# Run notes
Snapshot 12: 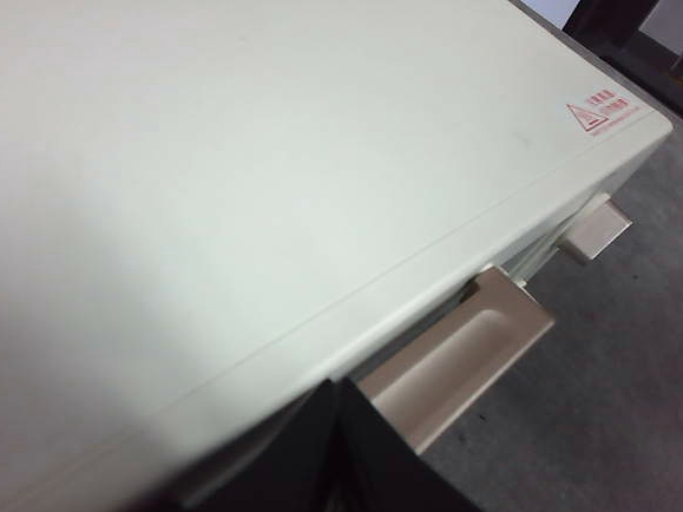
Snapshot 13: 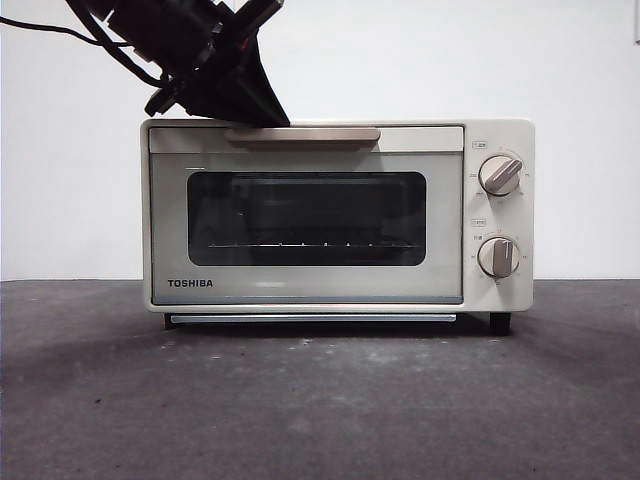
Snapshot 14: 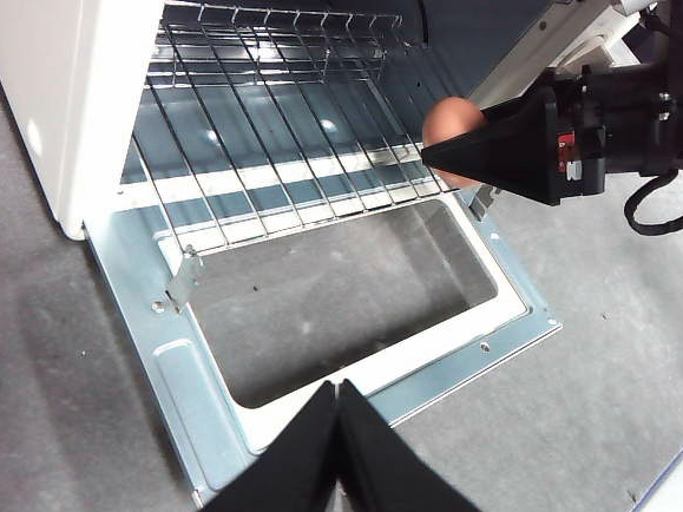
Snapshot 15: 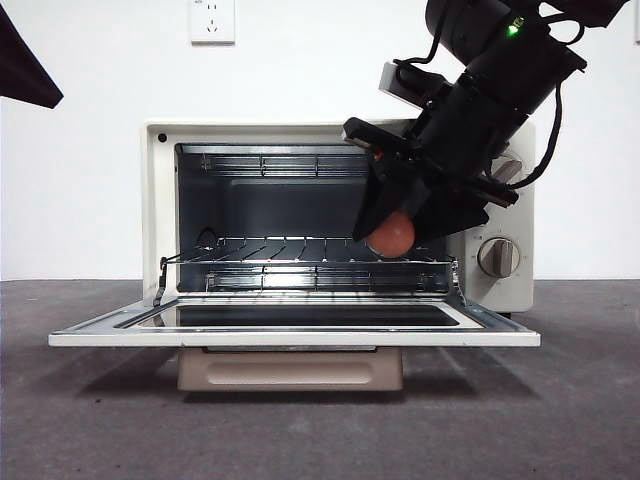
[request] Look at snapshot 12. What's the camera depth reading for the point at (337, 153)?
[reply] about 6.6 inches
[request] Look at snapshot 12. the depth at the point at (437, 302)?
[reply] about 6.0 inches
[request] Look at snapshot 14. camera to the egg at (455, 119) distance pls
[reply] about 13.2 inches
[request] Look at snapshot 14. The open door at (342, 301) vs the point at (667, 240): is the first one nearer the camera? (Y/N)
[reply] Y
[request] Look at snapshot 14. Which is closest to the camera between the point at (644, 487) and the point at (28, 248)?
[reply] the point at (28, 248)
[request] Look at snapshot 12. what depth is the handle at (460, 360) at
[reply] about 5.8 inches
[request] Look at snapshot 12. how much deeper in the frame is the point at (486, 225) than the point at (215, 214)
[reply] about 1.0 inches
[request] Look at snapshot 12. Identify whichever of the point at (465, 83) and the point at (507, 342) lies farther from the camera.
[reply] the point at (465, 83)
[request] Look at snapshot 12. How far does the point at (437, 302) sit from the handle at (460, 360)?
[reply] about 0.7 inches
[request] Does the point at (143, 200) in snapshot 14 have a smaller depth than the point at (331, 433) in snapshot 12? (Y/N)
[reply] N
